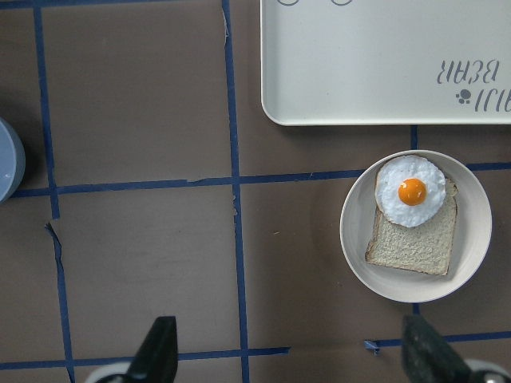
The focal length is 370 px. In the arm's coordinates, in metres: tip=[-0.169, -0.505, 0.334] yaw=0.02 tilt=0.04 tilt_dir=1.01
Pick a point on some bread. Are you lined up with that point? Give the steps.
Bread: at (421, 249)
Where the gripper would land: (261, 217)
Offset right in the picture: about 0.209 m
Offset up in the picture: about -0.044 m
Picture right, in the arm's axes = (cos(yaw), sin(yaw)) = (cos(0.02), sin(0.02)) = (1.000, 0.020)
Picture up, in the arm's axes = (-sin(yaw), cos(yaw)) = (-0.020, 1.000)
Move = offset right * picture right + offset up * picture up = 0.209 * (1.000, 0.020) + (-0.044) * (-0.020, 1.000) = (0.210, -0.040) m
Goal = tip + move = (-0.169, -0.505) + (0.210, -0.040) = (0.041, -0.545) m
Distance to move = sqrt(0.210^2 + (-0.040)^2) = 0.214 m
Lined up (within 0.02 m)? 0.214 >= 0.02, so no
